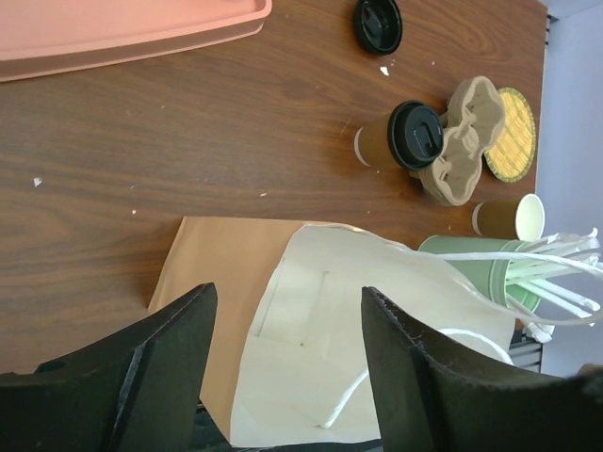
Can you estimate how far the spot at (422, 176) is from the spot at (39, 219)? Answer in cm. Around 48 cm, point to point.
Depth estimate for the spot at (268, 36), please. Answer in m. 0.46 m from the camera.
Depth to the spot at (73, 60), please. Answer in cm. Close to 34 cm.
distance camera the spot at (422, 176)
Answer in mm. That's 547 mm.
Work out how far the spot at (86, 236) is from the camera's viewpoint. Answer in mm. Maybe 367 mm.
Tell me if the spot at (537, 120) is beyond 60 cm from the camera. Yes
